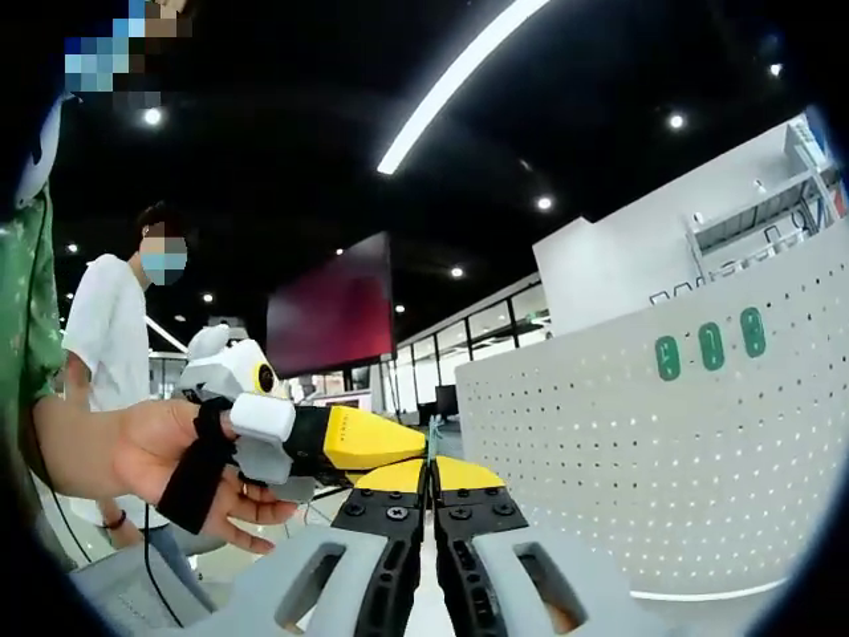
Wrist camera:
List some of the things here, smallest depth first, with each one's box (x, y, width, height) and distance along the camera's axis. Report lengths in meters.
1. large black television: [267, 232, 127, 146]; 0.764 m
2. black computer monitor: [418, 402, 18, 25]; 2.909 m
3. black computer monitor: [435, 385, 24, 32]; 2.938 m

